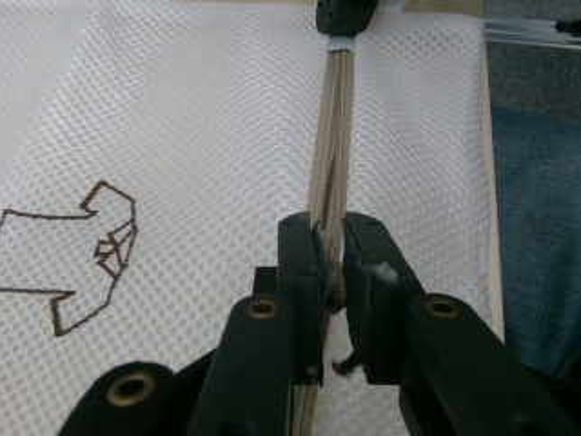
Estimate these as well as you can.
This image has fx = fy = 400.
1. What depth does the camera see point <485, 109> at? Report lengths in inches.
It's about 7in away.
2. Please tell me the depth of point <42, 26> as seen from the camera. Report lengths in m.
Roughly 0.22m.
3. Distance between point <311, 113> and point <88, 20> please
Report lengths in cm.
Just about 13cm.
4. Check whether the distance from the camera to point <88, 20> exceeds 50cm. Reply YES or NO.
NO.
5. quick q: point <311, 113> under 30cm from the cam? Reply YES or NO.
YES.
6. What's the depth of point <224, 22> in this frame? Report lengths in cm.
Depth: 21cm.
